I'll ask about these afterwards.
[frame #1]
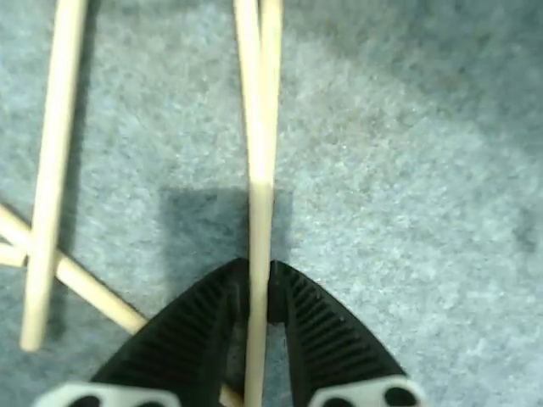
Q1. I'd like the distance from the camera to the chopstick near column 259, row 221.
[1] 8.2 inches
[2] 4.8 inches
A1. [2]

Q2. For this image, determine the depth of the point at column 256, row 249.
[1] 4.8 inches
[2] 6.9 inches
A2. [1]

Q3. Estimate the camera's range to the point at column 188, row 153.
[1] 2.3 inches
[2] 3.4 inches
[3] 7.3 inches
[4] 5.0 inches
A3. [4]

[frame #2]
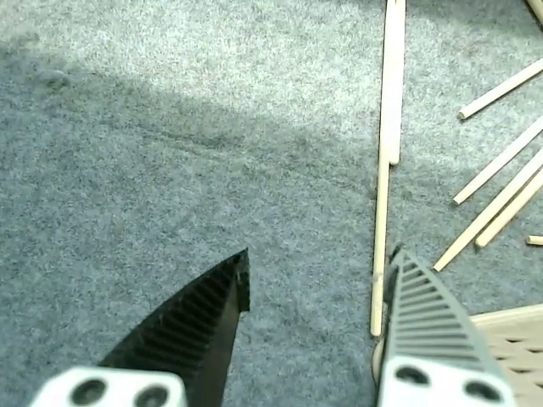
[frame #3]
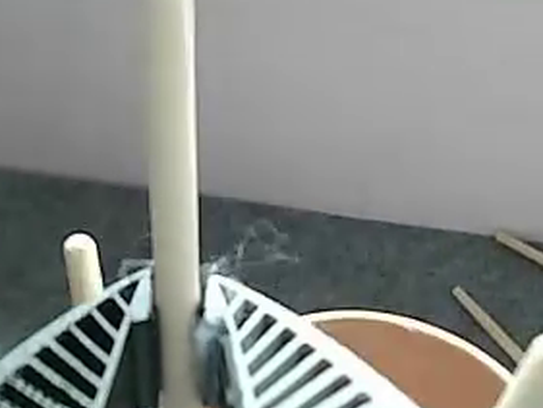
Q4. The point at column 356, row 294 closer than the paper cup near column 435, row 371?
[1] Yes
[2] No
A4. [2]

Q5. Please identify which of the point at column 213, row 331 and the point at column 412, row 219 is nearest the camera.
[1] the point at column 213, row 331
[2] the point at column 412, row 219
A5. [1]

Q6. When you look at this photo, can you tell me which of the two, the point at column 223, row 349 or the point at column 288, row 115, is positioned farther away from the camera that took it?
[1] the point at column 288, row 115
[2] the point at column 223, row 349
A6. [1]

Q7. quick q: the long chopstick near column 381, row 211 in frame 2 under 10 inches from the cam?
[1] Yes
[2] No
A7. [1]

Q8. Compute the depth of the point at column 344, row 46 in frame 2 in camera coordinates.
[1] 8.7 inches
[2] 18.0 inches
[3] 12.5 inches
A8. [1]

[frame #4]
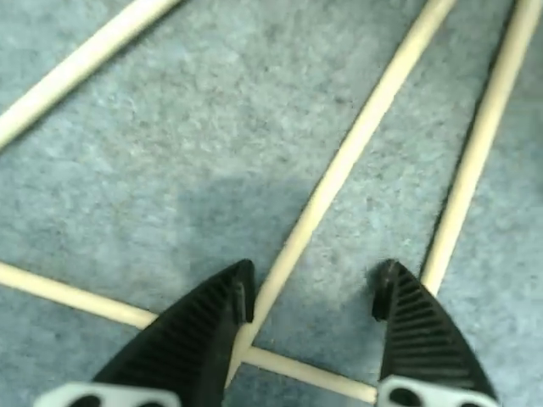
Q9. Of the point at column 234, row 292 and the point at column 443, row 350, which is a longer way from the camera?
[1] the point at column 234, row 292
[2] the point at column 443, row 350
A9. [1]

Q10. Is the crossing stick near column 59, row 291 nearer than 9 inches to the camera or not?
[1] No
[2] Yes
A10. [2]

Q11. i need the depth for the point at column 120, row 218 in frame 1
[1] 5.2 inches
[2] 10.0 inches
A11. [1]

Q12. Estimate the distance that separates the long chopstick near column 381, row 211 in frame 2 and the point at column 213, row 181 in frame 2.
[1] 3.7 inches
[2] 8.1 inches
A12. [1]

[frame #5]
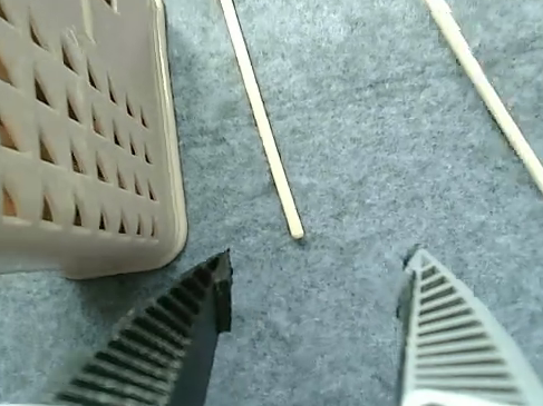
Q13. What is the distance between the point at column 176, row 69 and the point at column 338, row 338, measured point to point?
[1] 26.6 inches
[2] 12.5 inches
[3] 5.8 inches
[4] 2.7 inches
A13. [3]

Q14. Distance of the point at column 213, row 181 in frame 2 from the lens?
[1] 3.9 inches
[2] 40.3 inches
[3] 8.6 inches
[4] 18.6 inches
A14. [3]

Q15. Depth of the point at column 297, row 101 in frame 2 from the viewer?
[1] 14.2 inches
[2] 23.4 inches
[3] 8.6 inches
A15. [3]

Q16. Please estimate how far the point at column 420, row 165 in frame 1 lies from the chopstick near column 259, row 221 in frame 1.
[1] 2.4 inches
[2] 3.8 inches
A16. [1]

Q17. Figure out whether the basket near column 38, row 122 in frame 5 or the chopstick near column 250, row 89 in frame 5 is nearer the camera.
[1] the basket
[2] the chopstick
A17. [1]

